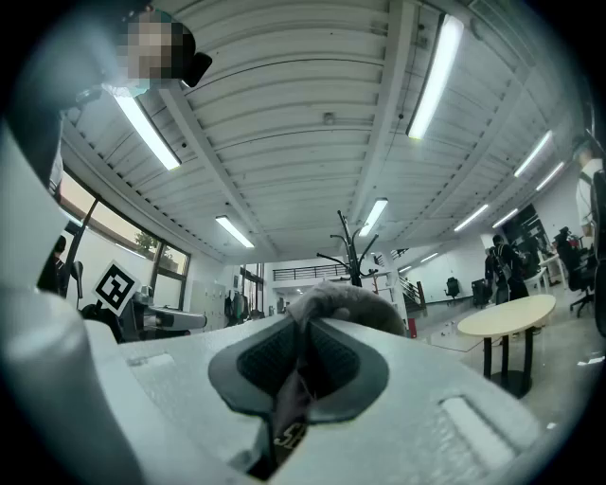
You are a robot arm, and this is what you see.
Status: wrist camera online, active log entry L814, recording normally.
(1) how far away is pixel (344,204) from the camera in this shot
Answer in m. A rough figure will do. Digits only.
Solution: 2.5
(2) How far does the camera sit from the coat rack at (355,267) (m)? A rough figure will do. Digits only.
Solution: 0.8
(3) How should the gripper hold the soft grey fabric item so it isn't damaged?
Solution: Pinch gently, without tugging
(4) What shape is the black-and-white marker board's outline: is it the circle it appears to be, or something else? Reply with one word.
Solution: Square
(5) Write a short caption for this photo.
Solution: Gripper's fisheye view of an open workspace
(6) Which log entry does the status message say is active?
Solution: L814
